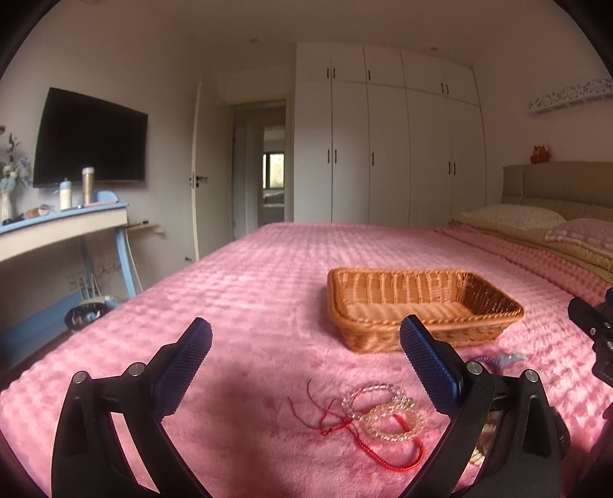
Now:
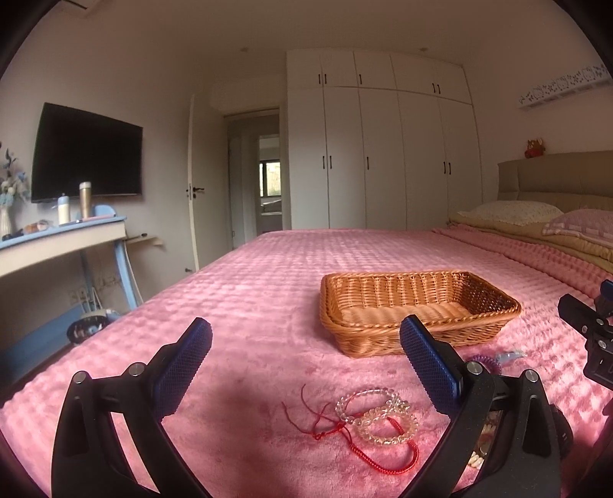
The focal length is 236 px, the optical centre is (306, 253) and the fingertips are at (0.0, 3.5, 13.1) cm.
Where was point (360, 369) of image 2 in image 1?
[365, 364]
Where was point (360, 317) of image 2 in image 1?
[365, 313]
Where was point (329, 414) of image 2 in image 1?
[336, 409]
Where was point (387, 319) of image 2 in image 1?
[392, 316]
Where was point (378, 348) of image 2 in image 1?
[383, 344]
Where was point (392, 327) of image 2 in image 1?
[398, 325]
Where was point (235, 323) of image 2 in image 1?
[239, 315]
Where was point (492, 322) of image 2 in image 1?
[496, 324]
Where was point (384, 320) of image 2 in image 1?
[389, 317]
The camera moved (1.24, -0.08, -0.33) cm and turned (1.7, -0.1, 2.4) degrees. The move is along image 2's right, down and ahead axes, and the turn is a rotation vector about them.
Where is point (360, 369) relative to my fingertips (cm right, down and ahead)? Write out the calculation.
Same point in image 1: (365, 364)
Lens distortion: too large to triangulate
Depth by eye ≈ 24.8 cm
Right of the camera ≈ 6.3 cm
Down from the camera ≈ 13.5 cm
From the fingertips = (right, down, depth) − fingertips = (6.3, 13.5, 24.8) − (0.0, 3.5, 13.1) = (6.3, 10.0, 11.7) cm
Between the fingers? no
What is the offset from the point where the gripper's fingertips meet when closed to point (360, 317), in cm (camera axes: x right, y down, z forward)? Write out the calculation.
Same point in image 1: (365, 313)
Lens distortion: small
Without the rotation = (365, 313) rotated by (-1.7, 0.1, -2.4) degrees = (369, 318)
Shift in x = 369 − 360 = 9 px, too small to triangulate
Depth by eye ≈ 35.7 cm
Right of the camera ≈ 8.5 cm
Down from the camera ≈ 10.1 cm
From the fingertips = (right, down, depth) − fingertips = (8.5, 10.1, 35.7) − (0.0, 3.5, 13.1) = (8.5, 6.6, 22.6) cm
Between the fingers? no
